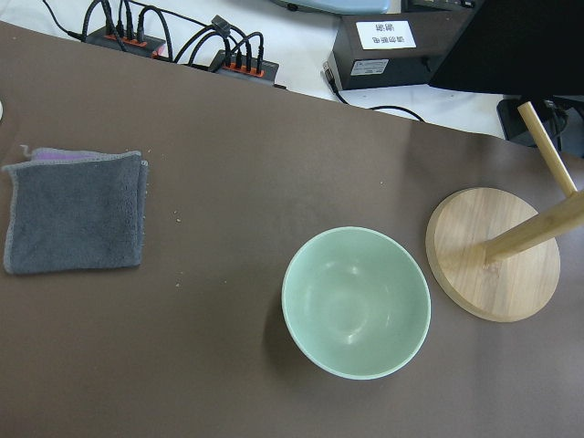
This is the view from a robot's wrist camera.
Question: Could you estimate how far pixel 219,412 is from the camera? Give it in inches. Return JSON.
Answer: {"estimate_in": 14.9}

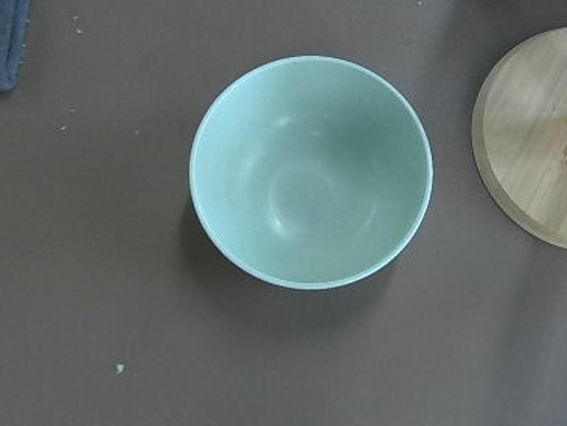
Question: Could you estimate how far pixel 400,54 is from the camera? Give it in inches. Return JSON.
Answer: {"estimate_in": 18.0}

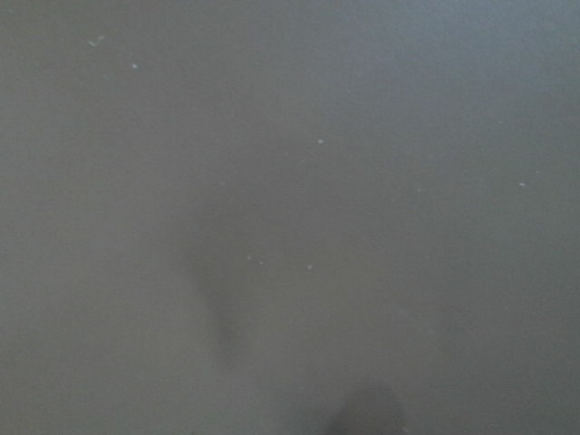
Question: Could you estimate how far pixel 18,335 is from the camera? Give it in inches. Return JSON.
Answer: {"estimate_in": 6.6}

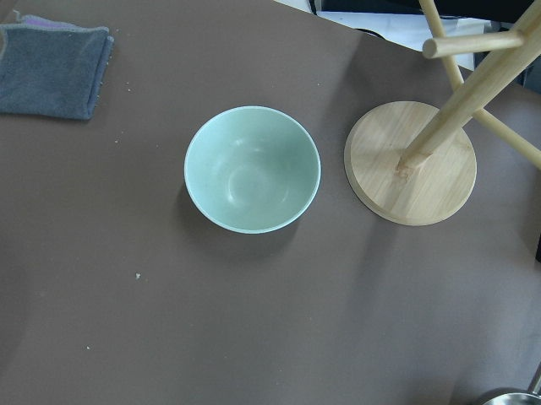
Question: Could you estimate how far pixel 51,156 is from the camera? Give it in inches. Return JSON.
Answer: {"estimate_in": 17.4}

